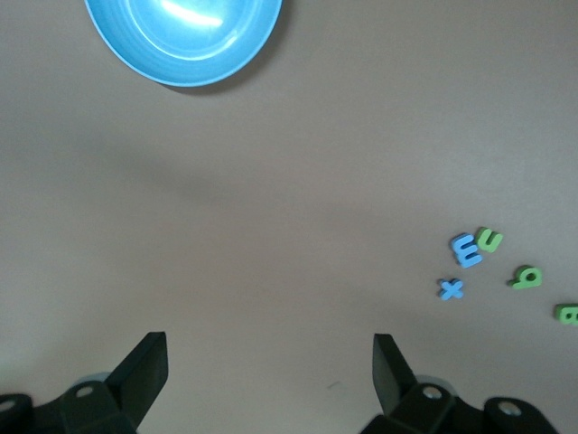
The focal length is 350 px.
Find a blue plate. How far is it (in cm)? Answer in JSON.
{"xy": [179, 42], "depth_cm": 36.2}
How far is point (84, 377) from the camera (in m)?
0.482
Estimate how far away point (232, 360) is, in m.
0.461
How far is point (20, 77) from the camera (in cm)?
38.6
